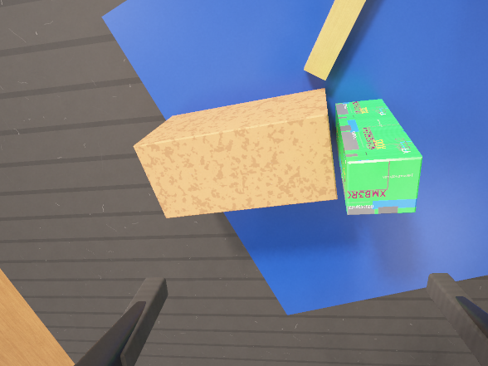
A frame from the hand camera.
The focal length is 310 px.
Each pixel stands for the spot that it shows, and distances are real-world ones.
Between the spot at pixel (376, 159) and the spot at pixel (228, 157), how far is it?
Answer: 9.4 centimetres
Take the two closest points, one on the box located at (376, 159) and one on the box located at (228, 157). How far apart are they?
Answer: 0.4 centimetres
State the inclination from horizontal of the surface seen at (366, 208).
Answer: 0°
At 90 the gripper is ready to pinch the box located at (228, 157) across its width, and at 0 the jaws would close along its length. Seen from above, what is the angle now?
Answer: 11°
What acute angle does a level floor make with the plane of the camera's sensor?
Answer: 31°
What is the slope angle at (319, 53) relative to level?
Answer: 0°
